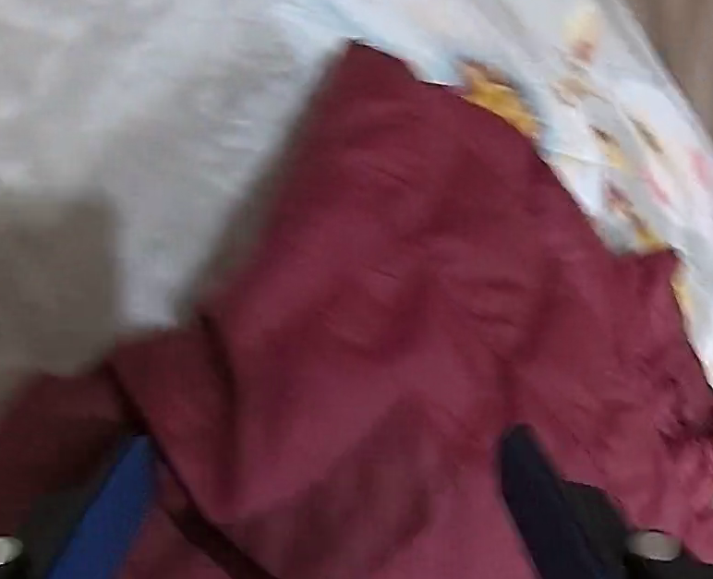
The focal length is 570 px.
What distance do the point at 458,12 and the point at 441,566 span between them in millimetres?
299

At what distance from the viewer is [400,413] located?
168 mm

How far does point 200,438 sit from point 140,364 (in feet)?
0.08

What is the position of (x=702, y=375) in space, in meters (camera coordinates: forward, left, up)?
(0.358, -0.253, -0.062)

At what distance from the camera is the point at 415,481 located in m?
0.16

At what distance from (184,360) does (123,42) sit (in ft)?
0.38

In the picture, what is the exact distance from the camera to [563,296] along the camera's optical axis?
24.4cm

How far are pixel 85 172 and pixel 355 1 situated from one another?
179 millimetres

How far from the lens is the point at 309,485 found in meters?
0.15

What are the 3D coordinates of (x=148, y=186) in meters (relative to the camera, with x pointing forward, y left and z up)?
(0.168, 0.065, 0.032)

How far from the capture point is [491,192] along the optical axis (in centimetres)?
23.7

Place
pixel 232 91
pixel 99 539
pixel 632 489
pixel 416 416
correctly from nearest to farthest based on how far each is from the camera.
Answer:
1. pixel 99 539
2. pixel 416 416
3. pixel 232 91
4. pixel 632 489

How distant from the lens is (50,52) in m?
0.15

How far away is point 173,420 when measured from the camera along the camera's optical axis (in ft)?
0.43

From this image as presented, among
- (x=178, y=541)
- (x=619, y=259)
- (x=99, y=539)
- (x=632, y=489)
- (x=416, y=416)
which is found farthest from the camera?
(x=619, y=259)

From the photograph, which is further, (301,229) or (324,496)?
(301,229)

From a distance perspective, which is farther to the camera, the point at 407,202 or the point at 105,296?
the point at 407,202

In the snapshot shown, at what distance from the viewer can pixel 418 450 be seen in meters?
0.17

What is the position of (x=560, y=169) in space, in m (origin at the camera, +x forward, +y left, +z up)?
(0.333, -0.127, 0.074)

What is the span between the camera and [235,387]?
0.470ft

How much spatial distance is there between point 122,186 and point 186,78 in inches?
2.13

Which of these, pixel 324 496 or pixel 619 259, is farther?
pixel 619 259

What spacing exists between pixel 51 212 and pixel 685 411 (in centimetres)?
37.8
